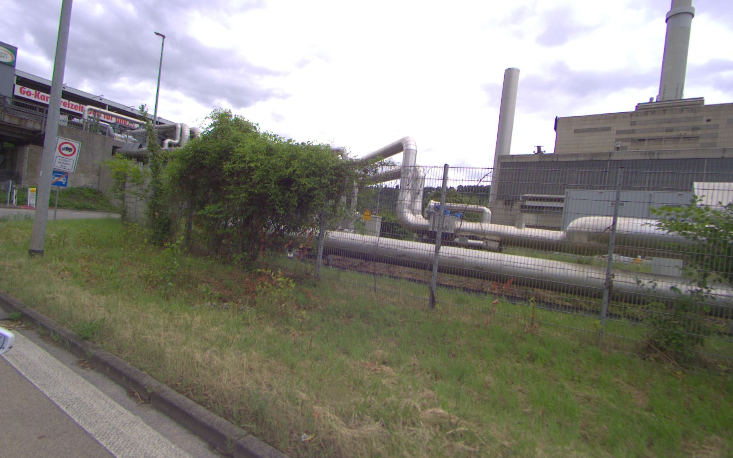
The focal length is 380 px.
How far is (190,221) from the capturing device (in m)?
10.3

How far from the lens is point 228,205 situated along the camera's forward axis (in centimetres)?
956

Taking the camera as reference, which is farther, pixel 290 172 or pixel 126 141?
pixel 126 141

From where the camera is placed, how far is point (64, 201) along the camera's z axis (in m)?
30.4

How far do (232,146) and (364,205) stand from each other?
12.6 feet

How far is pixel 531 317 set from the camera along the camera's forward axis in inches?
254

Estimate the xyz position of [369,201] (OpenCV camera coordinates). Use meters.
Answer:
(0.03, -0.70, 7.21)

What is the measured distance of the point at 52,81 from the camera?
7047mm

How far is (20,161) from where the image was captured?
31614 mm

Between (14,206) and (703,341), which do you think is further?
(14,206)

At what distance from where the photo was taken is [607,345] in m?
5.35

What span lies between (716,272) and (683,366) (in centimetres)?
123

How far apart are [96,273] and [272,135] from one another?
4.47 m

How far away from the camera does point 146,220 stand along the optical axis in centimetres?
1287

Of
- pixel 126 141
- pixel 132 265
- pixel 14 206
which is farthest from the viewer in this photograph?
pixel 126 141

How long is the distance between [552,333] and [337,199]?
4.50m

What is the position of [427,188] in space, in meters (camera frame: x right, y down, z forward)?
(1.02, -0.84, 6.50)

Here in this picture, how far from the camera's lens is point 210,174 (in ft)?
30.6

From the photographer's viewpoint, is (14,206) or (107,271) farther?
(14,206)

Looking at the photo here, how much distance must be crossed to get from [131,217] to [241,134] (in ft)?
27.6

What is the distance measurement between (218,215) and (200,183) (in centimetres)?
91

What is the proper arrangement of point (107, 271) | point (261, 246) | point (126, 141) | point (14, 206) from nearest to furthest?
point (107, 271)
point (261, 246)
point (14, 206)
point (126, 141)

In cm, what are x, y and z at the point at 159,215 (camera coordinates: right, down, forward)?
(-635, -71, 1145)
